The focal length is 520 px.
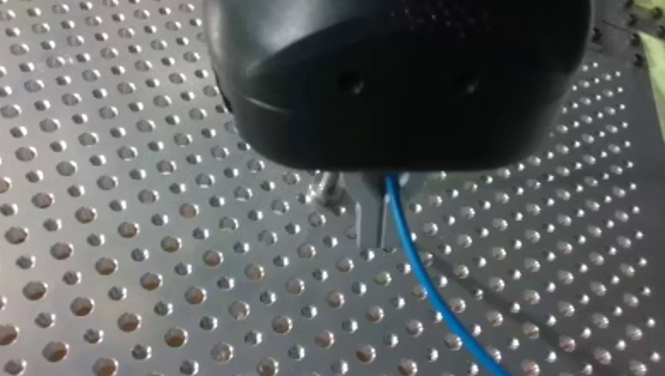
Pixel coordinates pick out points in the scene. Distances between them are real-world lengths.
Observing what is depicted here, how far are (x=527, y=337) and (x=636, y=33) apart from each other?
33.2cm

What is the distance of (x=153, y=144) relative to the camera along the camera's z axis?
0.897 feet

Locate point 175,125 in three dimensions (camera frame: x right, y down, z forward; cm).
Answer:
(-8.4, -3.3, 28.3)

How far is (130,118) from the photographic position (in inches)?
10.95

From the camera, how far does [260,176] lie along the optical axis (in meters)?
0.276

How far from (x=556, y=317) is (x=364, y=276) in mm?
105

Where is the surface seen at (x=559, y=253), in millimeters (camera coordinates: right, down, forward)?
(130, 38, 295)

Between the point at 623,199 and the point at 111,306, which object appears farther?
the point at 623,199

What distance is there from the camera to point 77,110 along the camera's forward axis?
0.274m

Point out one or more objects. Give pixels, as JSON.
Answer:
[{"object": "blue cable", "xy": [435, 298]}]

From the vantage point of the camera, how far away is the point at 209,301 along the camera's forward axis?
231 millimetres

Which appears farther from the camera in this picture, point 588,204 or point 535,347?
point 588,204

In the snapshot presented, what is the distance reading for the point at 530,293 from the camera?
0.899 ft

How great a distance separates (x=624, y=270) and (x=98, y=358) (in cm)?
28.0

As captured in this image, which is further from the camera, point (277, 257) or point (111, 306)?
point (277, 257)

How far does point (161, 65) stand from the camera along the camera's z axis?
30.5 centimetres

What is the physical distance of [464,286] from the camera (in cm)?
26.7

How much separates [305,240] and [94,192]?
0.102 m
